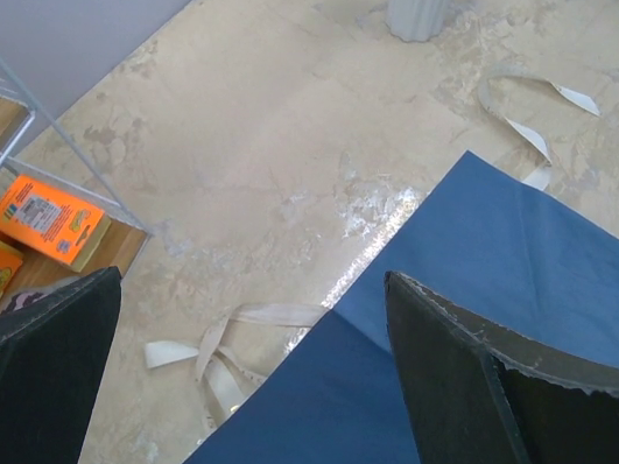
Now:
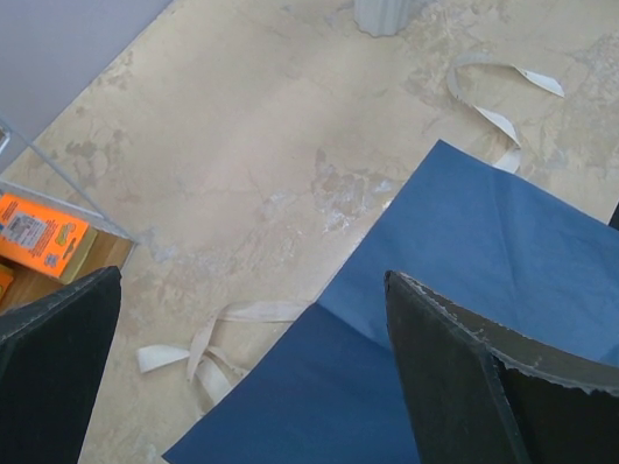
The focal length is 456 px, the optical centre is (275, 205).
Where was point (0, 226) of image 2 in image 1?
[13, 208]
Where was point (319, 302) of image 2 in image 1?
[336, 310]
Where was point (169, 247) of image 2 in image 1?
[184, 242]
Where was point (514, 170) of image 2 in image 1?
[543, 188]
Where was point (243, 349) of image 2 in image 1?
[253, 351]
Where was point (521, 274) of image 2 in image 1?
[546, 295]
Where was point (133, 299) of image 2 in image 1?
[143, 291]
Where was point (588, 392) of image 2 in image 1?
on the gripper
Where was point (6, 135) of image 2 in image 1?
[31, 114]
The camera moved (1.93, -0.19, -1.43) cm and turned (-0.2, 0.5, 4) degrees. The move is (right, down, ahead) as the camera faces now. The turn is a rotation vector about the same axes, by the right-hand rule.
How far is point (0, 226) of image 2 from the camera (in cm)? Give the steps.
Match in image 1: (13, 208)
Lens distortion: small
Without the rotation = (13, 208) rotated by (0.2, -0.5, -4) degrees = (9, 225)
Disparity in x = 9 - 0 = 9 px, too small to triangulate
Depth by eye ≈ 53.5 cm
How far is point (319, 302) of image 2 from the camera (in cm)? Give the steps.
Match in image 1: (336, 310)
Lens distortion: small
Without the rotation = (336, 310) rotated by (0.2, -0.5, -4) degrees = (339, 304)
Disparity in x = 339 - 319 = 20 px
Pixels from centre = 339 - 275 = 64 px
Depth = (focal length · move right - pixels from centre · move ahead) / disparity = (456 · 1.93 - 64 · (-1.43)) / 20 = (880.08 - (-91.52)) / 20 = 971.6 / 20 = 48.6 cm
